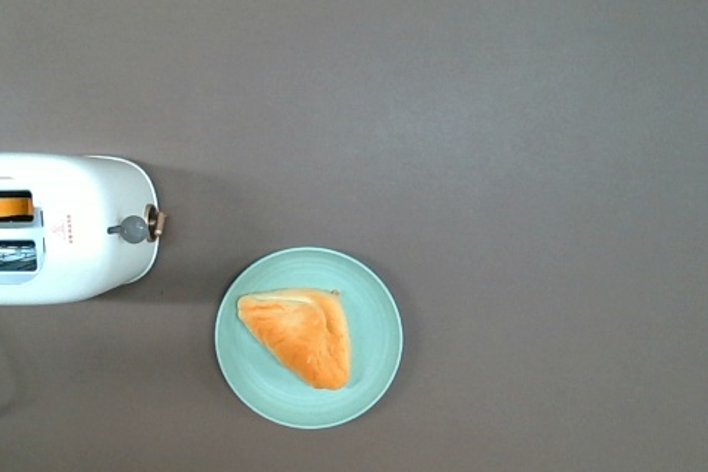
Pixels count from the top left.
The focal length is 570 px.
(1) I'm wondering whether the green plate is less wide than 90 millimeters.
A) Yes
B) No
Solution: B) No
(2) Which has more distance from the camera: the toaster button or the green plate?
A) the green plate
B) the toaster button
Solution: A) the green plate
